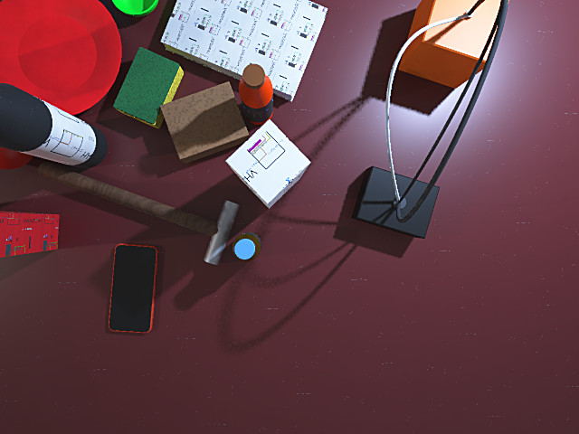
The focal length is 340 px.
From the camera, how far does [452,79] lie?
0.60 metres

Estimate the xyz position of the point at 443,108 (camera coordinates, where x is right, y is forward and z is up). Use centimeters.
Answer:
(28.3, 63.0, 20.0)

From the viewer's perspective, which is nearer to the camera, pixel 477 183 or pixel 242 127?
pixel 242 127

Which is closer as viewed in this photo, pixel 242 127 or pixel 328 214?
pixel 242 127

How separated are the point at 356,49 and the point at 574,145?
1.454 ft

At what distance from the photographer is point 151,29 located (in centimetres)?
60.5

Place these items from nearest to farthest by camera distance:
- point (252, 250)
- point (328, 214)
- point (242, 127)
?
point (252, 250), point (242, 127), point (328, 214)

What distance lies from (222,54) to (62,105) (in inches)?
11.20

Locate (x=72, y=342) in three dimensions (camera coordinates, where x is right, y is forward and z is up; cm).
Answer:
(-37.6, 59.6, -21.8)

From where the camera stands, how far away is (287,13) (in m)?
0.59

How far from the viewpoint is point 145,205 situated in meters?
0.58

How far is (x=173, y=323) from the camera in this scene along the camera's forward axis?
0.60 meters

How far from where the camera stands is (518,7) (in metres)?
0.64

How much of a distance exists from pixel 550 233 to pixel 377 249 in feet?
1.07

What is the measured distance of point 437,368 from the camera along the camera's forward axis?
62.7cm

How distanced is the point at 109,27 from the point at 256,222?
41.8cm

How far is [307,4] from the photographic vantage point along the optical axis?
1.937 feet
